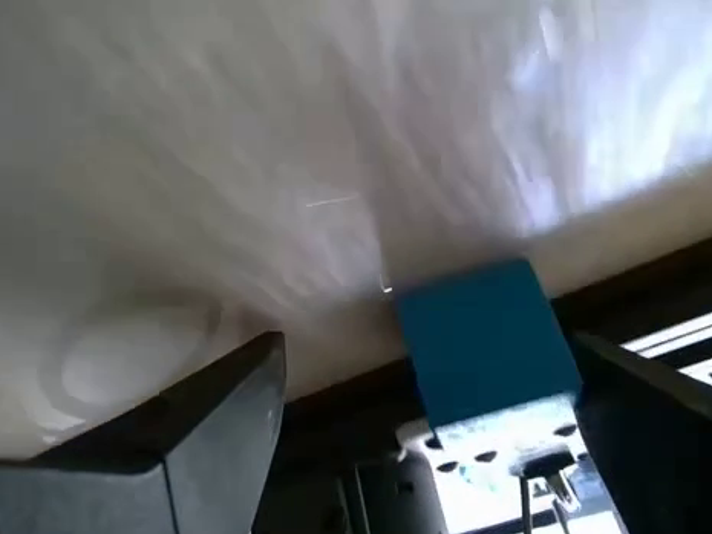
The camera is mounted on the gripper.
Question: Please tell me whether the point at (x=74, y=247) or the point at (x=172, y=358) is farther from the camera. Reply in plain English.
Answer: The point at (x=172, y=358), it's more distant.

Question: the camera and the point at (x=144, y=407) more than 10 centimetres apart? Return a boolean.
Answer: false

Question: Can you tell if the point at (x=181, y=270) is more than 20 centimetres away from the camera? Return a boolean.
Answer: false

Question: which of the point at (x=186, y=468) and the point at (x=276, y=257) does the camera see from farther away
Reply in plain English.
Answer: That's the point at (x=276, y=257).

